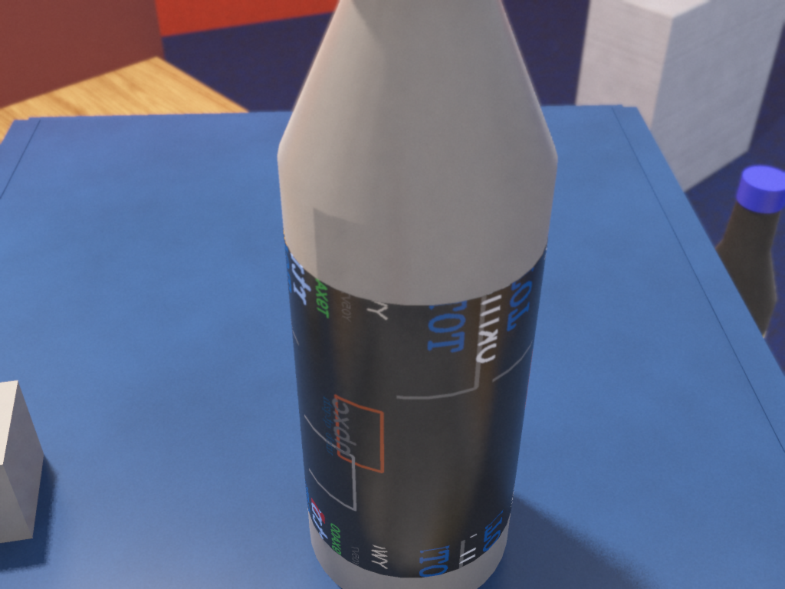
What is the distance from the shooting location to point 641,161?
1.376 feet

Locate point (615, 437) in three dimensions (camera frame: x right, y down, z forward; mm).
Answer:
(70, 45, 289)

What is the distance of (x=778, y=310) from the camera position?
6.624 feet

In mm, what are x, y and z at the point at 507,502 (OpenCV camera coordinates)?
(30, 54, 237)

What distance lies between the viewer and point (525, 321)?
0.19m

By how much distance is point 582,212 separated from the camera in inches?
15.28

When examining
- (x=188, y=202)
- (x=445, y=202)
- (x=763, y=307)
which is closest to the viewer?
(x=445, y=202)

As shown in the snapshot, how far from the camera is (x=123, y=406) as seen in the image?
299 millimetres

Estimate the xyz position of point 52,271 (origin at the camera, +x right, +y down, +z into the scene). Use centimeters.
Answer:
(-13.2, -0.9, 35.5)

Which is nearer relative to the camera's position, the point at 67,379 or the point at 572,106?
the point at 67,379

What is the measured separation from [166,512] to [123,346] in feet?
0.25

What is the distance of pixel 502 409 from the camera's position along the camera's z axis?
20.5 centimetres

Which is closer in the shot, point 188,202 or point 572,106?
point 188,202

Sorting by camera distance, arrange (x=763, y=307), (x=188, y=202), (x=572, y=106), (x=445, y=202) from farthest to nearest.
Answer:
(x=763, y=307), (x=572, y=106), (x=188, y=202), (x=445, y=202)

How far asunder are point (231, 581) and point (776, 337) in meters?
1.90

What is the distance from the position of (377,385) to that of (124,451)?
127 millimetres

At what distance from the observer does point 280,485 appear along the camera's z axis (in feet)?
0.90

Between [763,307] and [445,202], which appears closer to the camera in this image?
[445,202]

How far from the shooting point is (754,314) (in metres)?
0.63

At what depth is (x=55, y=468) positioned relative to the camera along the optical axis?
279 mm

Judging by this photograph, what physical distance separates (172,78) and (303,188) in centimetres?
111.5

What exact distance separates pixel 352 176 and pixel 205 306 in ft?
0.61

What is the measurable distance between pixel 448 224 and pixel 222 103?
3.446 ft
